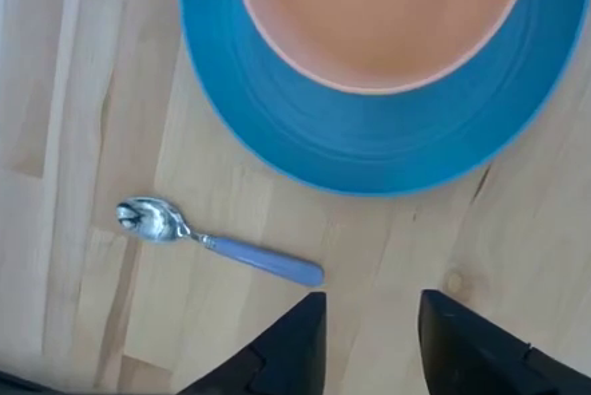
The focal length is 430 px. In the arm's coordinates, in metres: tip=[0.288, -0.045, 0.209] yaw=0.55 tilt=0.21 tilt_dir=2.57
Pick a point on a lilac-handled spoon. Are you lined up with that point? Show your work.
Lilac-handled spoon: at (219, 244)
Spot straight below the gripper: (366, 218)
Offset right in the picture ≈ -0.115 m
Offset up in the picture ≈ -0.021 m
Picture right, in the arm's axes = (cos(yaw), sin(yaw)) = (cos(0.55), sin(0.55)) = (0.853, 0.523)
Picture up, in the arm's axes = (-sin(yaw), cos(yaw)) = (-0.523, 0.853)
Move = offset right × picture right + offset up × picture up = -0.115 × (0.853, 0.523) + (-0.021) × (-0.523, 0.853) = (-0.087, -0.078) m
New position = tip + move = (0.288, -0.045) + (-0.087, -0.078) = (0.201, -0.123) m
Distance to move = √((-0.087)² + (-0.078)²) = 0.117 m
Lined up (within 0.02 m)? 0.117 ≥ 0.02, so no
